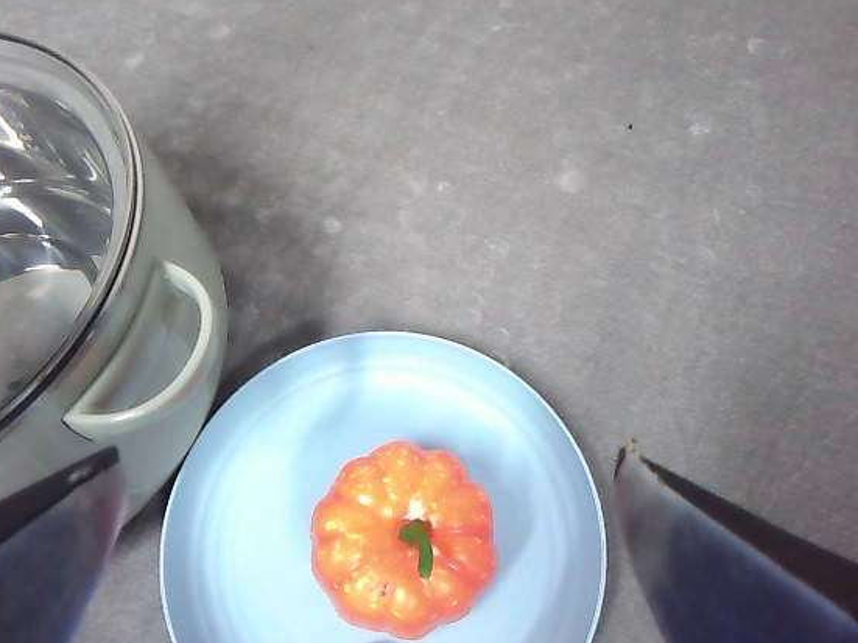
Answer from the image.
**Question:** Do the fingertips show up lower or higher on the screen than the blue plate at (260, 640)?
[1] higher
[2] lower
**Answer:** [1] higher

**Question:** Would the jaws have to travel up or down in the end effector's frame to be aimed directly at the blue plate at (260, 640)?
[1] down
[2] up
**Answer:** [1] down

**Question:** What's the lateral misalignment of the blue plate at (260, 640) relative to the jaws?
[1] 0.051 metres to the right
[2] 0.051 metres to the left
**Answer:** [2] 0.051 metres to the left

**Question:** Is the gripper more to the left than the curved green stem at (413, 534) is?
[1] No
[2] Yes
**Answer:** [2] Yes

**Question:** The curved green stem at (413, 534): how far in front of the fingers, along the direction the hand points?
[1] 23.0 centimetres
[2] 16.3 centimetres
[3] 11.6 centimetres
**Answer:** [3] 11.6 centimetres

